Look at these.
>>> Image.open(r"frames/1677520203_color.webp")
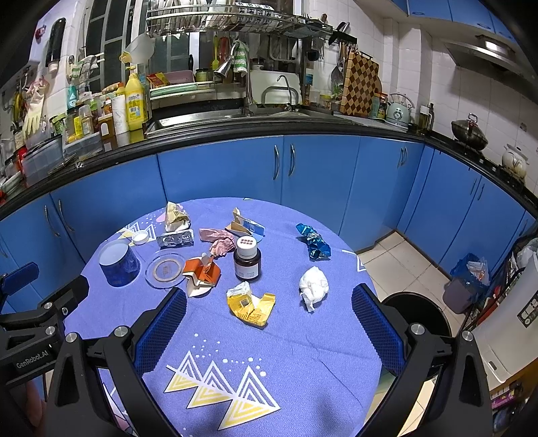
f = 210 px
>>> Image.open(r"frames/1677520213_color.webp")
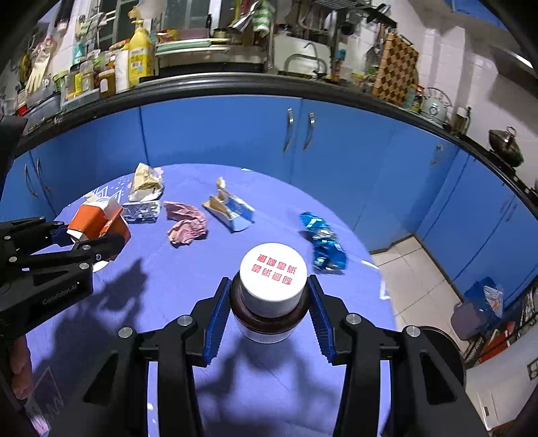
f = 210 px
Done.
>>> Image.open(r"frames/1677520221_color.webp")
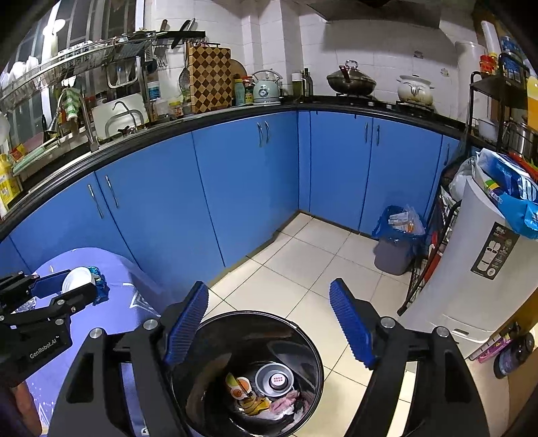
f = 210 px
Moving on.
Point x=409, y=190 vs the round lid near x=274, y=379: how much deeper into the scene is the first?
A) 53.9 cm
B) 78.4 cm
A)
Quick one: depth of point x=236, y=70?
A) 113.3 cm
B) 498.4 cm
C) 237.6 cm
A)
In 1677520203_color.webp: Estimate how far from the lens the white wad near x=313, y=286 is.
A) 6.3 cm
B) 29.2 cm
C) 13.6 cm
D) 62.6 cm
B)
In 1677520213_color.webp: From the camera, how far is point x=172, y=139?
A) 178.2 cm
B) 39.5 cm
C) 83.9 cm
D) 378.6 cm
B)
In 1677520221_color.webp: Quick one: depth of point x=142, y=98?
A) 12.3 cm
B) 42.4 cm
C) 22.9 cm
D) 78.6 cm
D)
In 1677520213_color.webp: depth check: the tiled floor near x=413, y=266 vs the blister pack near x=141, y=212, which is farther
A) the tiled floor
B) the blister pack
A)
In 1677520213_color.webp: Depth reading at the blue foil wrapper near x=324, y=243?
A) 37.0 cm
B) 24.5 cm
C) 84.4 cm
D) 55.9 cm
B)
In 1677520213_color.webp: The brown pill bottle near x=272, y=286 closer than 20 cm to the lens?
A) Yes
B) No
A)
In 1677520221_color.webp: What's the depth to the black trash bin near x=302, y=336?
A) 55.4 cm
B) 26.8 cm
B)
